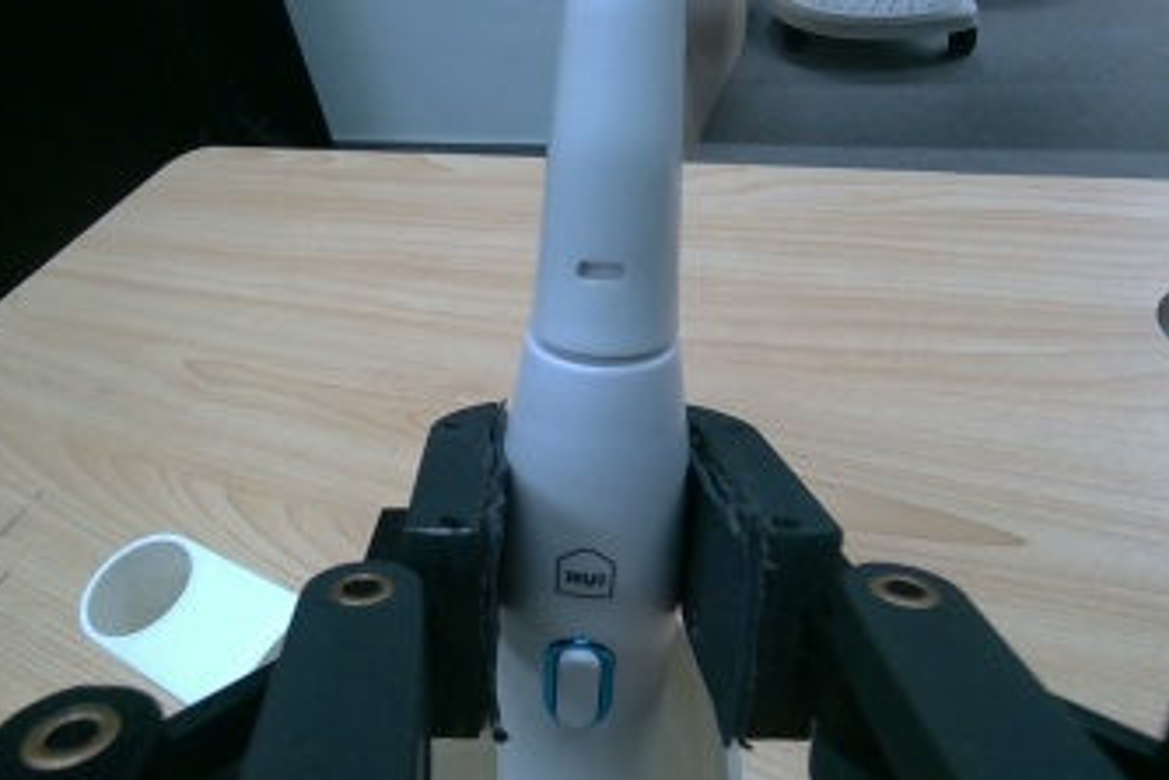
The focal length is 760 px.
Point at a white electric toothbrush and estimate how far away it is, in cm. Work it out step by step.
Location: (596, 417)
Edge pixels: (509, 417), (684, 422)
Size in the image = sqrt((684 - 509)**2 + (422 - 417)**2) = 175 px
Actual size ~ 2.0 cm
Depth = focal length * actual size / size in the image = 760 * 2.0 / 175 = 8.7 cm
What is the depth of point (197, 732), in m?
0.06
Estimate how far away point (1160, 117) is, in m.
1.22
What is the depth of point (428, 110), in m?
1.52
